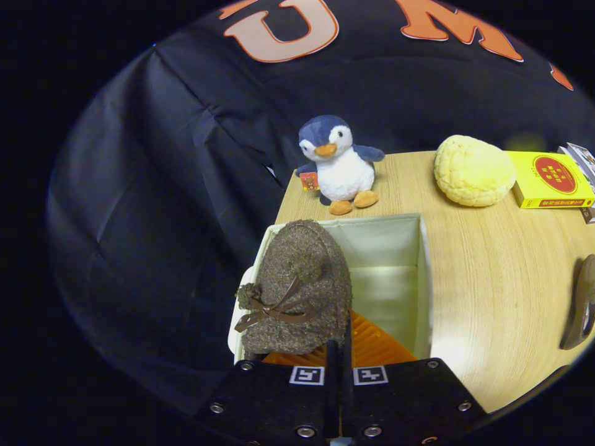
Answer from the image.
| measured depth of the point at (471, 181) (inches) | 9.2 |
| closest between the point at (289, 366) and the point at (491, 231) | point at (289, 366) |
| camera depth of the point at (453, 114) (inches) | 13.4 |
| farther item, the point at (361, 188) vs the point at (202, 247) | point at (202, 247) |
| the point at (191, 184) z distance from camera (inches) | 25.0 |
